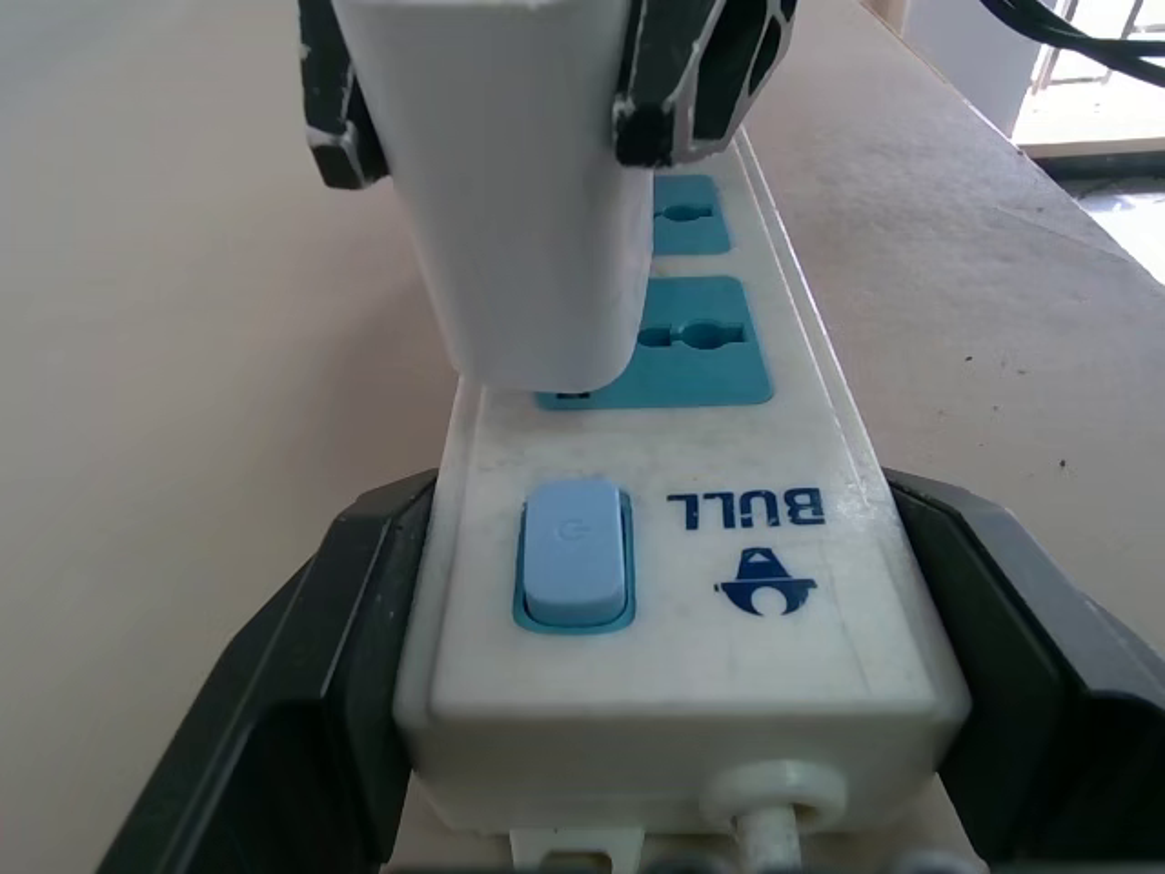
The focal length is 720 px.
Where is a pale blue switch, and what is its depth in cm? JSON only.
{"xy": [572, 545], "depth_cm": 7.8}
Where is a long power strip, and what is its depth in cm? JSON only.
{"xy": [778, 665], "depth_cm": 7.0}
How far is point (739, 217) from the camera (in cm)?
13.7
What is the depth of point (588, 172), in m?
0.064
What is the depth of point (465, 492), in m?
0.089
